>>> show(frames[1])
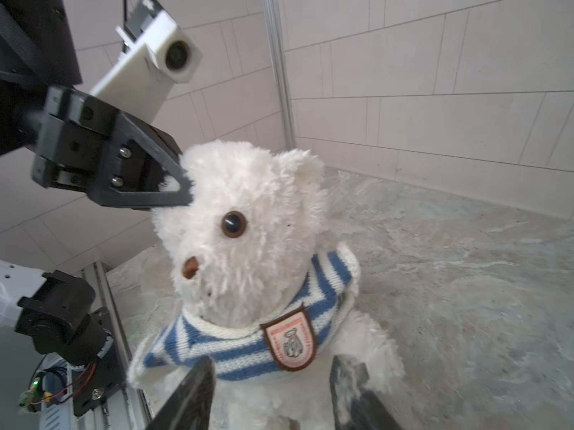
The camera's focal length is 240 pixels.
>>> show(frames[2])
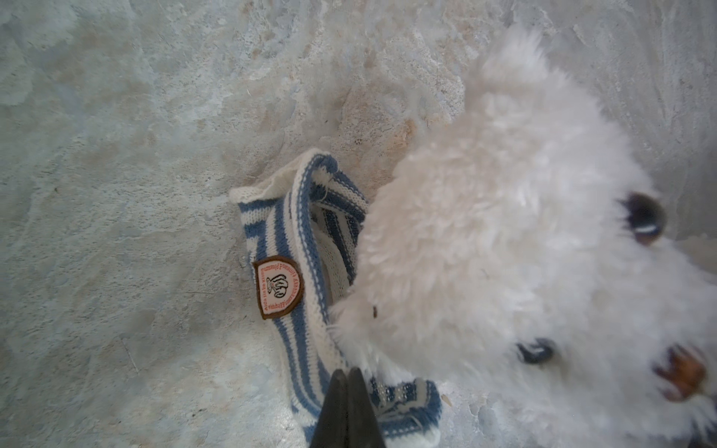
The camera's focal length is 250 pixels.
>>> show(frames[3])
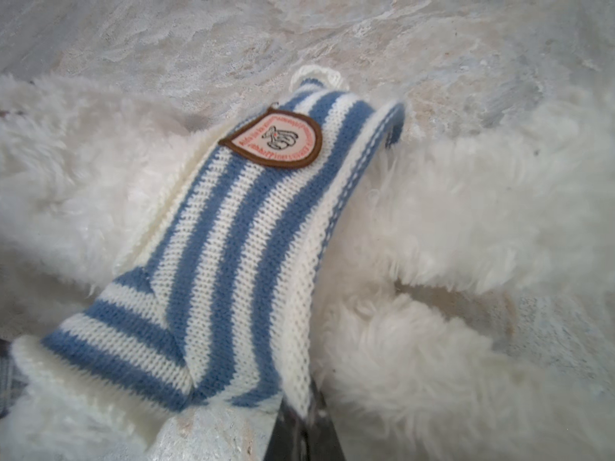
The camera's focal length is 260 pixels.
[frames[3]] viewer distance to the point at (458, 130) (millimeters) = 209
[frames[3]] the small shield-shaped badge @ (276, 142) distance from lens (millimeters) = 112
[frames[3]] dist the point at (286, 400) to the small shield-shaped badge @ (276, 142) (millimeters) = 91
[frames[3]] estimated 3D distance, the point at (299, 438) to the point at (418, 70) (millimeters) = 270
